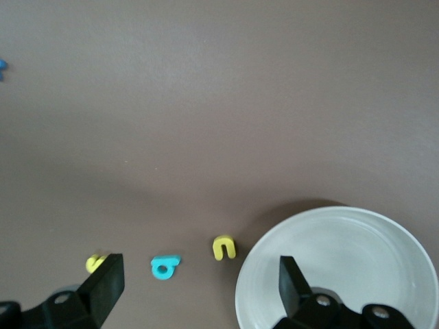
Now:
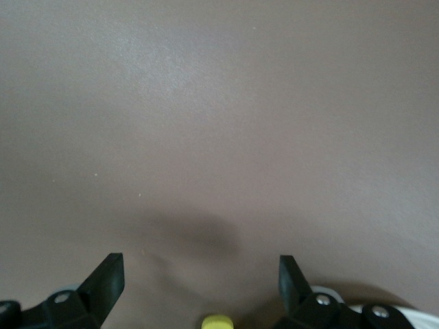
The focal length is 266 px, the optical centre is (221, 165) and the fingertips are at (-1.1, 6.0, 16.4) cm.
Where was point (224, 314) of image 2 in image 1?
[227, 233]
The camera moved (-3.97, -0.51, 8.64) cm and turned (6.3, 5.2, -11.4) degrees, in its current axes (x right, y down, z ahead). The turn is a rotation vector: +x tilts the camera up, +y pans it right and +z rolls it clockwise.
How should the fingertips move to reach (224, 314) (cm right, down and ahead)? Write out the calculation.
Match in image 1: (227, 233)
Lens distortion: small
Corrected for the turn = (227, 233) rotated by (-6.3, -5.2, 11.4) degrees = (186, 263)
Disparity in y = 263 - 314 = -51 px
Pixels from centre = 263 - 165 = 98 px
Depth = (focal length * move down - pixels from centre * move ahead) / disparity = (266 * (-0.51) - 98 * 8.64) / (-51) = (-135.66 - 846.72) / (-51) = -982.38 / (-51) = 19.3 cm
Right of the camera = (x - centre x) * depth / focal length = (224 - 221) * 19.3 / 266 = 0.2 cm
Down from the camera = (y - centre y) * depth / focal length = (314 - 165) * 19.3 / 266 = 10.8 cm
Offset = (right, down, depth) - fingertips = (0.2, 10.8, 19.3) - (-1.1, 6.0, 16.4) = (1.3, 4.8, 2.9) cm
Between the fingers? no
